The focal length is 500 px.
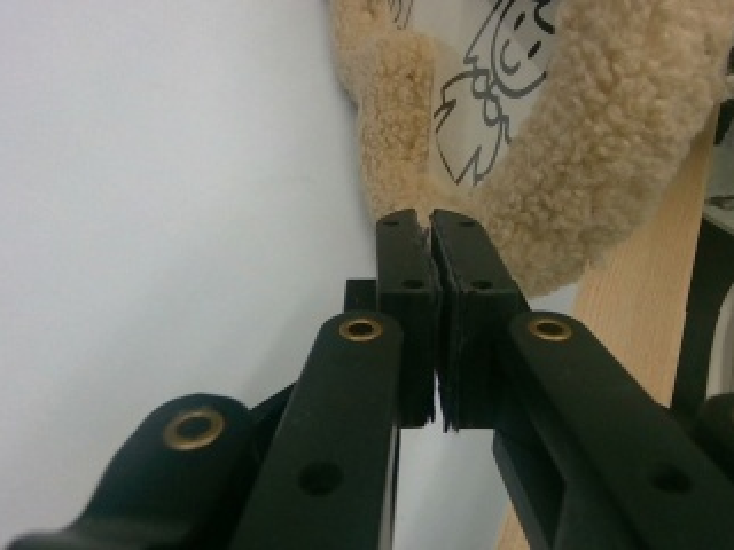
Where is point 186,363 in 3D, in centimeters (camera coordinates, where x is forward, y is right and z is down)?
(15.4, -5.5, 2.7)

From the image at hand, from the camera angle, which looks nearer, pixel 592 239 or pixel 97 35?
pixel 592 239

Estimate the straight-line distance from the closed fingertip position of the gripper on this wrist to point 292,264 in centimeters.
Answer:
7.9

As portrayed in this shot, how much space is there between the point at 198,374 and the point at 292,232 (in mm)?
61

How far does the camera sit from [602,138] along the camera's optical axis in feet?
0.32

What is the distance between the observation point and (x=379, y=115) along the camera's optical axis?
0.572ft

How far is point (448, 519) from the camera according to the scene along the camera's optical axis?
138 mm

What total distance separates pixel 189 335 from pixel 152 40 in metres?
0.16

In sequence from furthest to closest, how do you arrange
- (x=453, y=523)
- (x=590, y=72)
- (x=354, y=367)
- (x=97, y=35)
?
(x=97, y=35)
(x=453, y=523)
(x=590, y=72)
(x=354, y=367)

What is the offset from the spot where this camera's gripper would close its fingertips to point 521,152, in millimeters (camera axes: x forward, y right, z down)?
(0, 24, -22)

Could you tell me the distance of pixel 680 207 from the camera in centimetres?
24.7

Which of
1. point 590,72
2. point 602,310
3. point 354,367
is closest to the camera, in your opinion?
point 354,367

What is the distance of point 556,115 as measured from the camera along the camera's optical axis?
100mm

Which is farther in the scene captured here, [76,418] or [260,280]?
[260,280]

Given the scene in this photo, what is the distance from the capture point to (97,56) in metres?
0.23

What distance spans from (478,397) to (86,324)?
12.8 cm

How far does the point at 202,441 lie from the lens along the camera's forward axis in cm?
6.0

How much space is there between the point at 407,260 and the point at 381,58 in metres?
0.11

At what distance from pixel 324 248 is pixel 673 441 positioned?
0.465 ft

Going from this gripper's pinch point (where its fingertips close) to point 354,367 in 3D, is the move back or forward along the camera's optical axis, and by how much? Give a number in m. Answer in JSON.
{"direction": "back", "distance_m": 0.038}

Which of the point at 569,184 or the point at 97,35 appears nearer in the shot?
the point at 569,184

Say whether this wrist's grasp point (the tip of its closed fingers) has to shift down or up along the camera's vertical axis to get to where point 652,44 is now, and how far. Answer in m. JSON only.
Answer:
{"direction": "up", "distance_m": 0.039}

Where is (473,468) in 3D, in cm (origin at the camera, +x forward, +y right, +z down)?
(14.6, 3.2, 5.8)

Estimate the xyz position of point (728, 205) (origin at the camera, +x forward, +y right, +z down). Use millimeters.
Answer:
(293, 222, -43)

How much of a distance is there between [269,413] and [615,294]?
0.19 m

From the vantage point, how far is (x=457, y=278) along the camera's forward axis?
0.293ft

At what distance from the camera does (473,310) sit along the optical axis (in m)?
0.08
